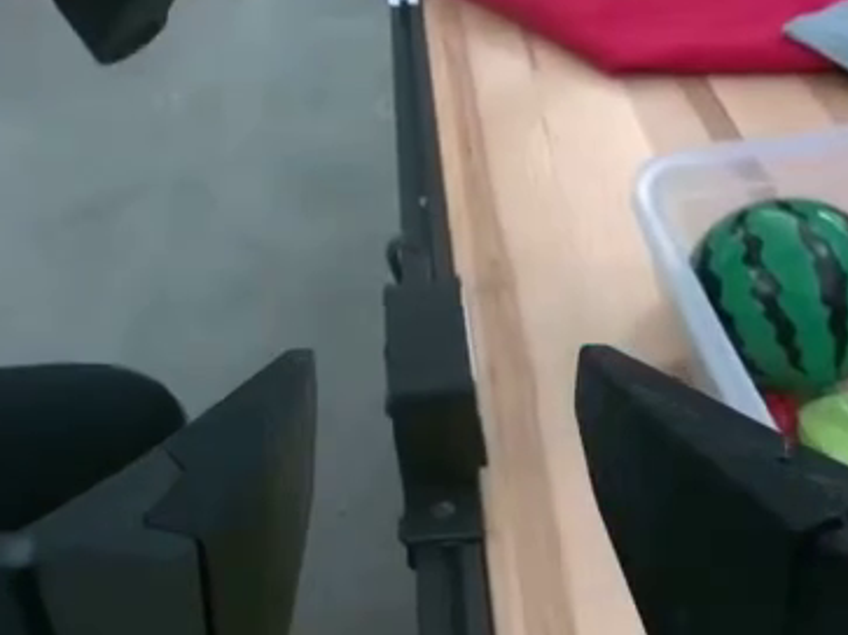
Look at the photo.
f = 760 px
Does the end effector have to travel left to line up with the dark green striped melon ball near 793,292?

No.

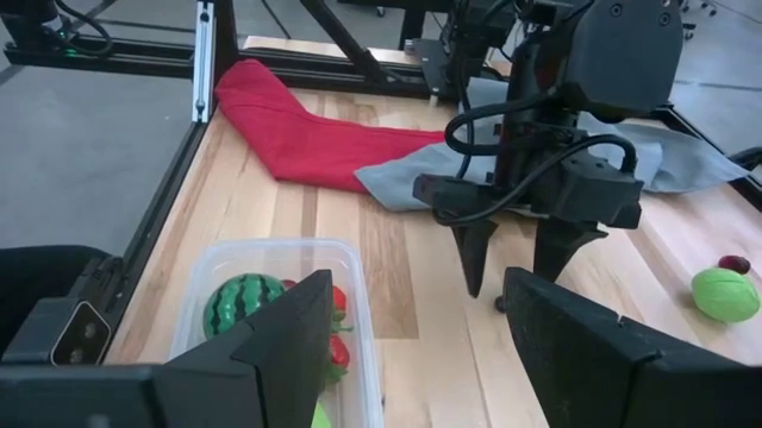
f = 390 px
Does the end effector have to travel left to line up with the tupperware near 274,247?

Yes.

